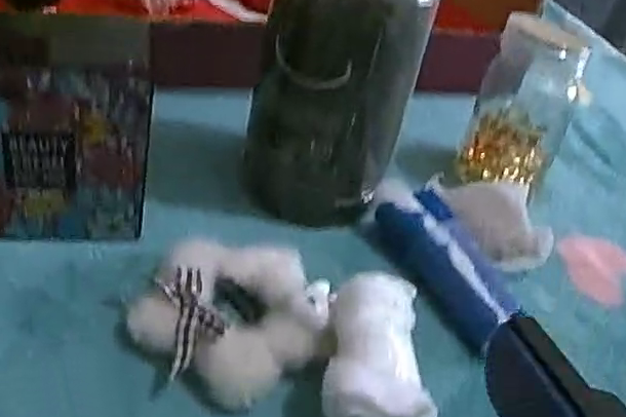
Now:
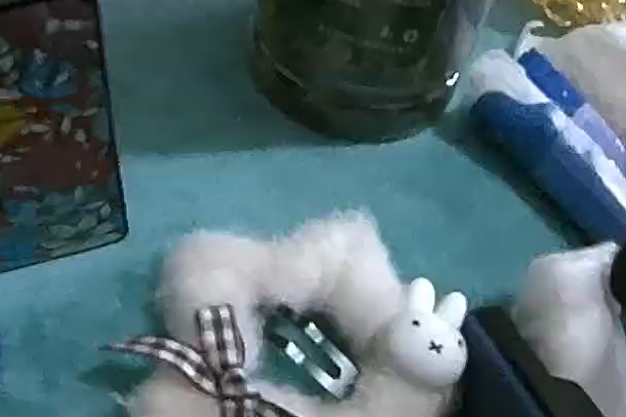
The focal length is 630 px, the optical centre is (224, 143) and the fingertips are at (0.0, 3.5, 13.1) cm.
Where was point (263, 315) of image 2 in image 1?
[217, 280]
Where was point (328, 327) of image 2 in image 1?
[256, 297]
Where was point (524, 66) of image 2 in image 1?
[417, 192]
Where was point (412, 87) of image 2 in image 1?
[329, 188]
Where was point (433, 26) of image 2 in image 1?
[341, 144]
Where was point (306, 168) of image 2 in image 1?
[261, 228]
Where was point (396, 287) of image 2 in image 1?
[294, 282]
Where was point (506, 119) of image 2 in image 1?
[393, 221]
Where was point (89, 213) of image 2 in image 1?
[121, 210]
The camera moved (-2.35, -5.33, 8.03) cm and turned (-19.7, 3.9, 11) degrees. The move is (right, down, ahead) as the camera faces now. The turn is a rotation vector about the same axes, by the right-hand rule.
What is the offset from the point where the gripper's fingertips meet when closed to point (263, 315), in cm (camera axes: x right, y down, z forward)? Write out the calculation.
Match in image 1: (217, 280)
Lens distortion: small
Without the rotation = (217, 280) rotated by (19.7, -3.9, -11) degrees = (179, 65)
Parallax in y = 65 - 315 = -250 px
Pixels from centre = 65 - 143 = -78 px
Depth = (focal length * move down - pixels from centre * move ahead) / parallax = (630 * (-5.33) - (-78) * 8.03) / (-250) = (-3357.9 - (-626.34)) / (-250) = -2731.56 / (-250) = 10.9 cm
Right of the camera = (x - centre x) * depth / focal length = (263 - 224) * 10.9 / 630 = 0.7 cm
Down from the camera = (y - centre y) * depth / focal length = (315 - 143) * 10.9 / 630 = 3.0 cm
From the fingertips = (right, down, depth) - fingertips = (0.7, 3.0, 10.9) - (0.0, 3.5, 13.1) = (0.7, -0.5, -2.2) cm
If I closed now, would that point be between the fingertips? yes
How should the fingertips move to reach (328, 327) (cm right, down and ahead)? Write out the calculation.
Match in image 1: (256, 297)
Lens distortion: small
Without the rotation = (256, 297) rotated by (19.7, -3.9, -11) degrees = (220, 74)
Parallax in y = 74 - 327 = -253 px
Pixels from centre = 74 - 143 = -69 px
Depth = (focal length * move down - pixels from centre * move ahead) / parallax = (630 * (-5.33) - (-69) * 8.03) / (-253) = (-3357.9 - (-554.07)) / (-253) = -2803.83 / (-253) = 11.1 cm
Right of the camera ~ 1.9 cm
Down from the camera ~ 3.4 cm
From the fingertips = (right, down, depth) - fingertips = (1.9, 3.4, 11.1) - (0.0, 3.5, 13.1) = (1.9, -0.1, -2.0) cm
If I closed now, would that point be between the fingertips? yes
